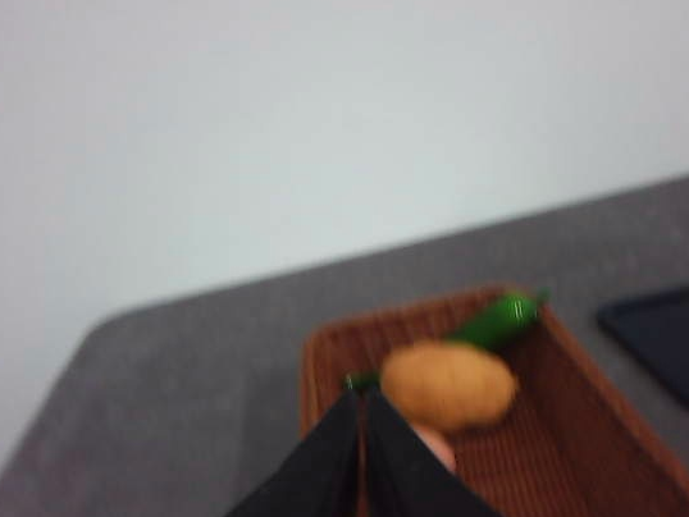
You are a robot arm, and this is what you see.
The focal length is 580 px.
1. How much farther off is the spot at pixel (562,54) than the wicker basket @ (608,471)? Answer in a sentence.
The camera's distance to the spot at pixel (562,54) is greater than its distance to the wicker basket @ (608,471) by 397 mm.
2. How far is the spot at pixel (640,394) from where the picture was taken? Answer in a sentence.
Measured from the camera, the spot at pixel (640,394) is 430 mm away.
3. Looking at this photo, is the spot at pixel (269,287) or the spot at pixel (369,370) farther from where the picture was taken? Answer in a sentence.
Between the spot at pixel (269,287) and the spot at pixel (369,370), the greater distance from the camera belongs to the spot at pixel (269,287).
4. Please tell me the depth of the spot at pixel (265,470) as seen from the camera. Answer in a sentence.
The spot at pixel (265,470) is at a depth of 444 mm.
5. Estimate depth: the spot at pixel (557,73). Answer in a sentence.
The camera sees the spot at pixel (557,73) at a depth of 734 mm.
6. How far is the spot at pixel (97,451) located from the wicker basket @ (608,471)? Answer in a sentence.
The estimated distance from the wicker basket @ (608,471) to the spot at pixel (97,451) is 410 mm.
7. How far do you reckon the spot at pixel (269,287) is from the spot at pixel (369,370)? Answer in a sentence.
A string stretched from the spot at pixel (269,287) to the spot at pixel (369,370) would measure 287 mm.
